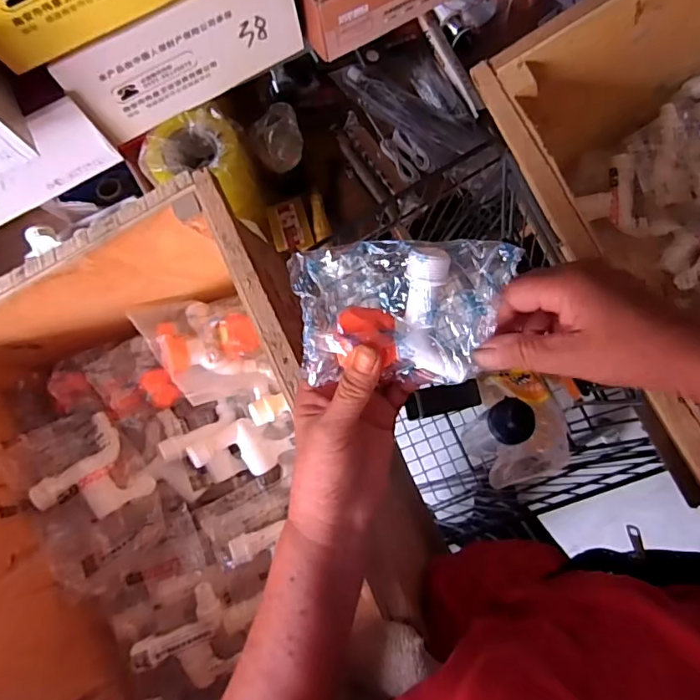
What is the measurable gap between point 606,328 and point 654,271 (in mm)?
351

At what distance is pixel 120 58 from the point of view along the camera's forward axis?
35.1 cm

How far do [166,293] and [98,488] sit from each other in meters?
0.209

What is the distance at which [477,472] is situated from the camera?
926mm

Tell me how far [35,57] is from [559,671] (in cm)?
46.0

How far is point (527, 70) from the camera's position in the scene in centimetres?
38.4

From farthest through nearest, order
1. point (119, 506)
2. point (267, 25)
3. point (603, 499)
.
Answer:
point (603, 499), point (119, 506), point (267, 25)

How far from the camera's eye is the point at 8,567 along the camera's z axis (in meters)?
0.512

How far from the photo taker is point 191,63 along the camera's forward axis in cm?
38.0

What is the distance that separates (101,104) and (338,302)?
0.229 metres

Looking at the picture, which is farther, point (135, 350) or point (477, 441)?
point (477, 441)

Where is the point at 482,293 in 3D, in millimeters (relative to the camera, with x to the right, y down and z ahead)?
(82, -36, 305)

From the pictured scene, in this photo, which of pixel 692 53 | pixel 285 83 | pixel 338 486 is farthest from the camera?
pixel 285 83

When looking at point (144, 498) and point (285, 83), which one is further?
point (285, 83)

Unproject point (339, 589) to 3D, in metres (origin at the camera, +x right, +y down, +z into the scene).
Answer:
(-0.003, 0.146, 0.335)

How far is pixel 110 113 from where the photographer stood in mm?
383

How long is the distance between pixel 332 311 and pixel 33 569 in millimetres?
413

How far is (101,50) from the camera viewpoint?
34.0 cm

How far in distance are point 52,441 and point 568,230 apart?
543mm

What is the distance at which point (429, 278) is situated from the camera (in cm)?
29.9

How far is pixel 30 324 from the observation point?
0.518 m

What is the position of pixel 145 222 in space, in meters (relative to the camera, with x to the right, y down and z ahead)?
(-0.168, -0.110, 0.447)

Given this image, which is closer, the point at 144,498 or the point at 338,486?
the point at 338,486
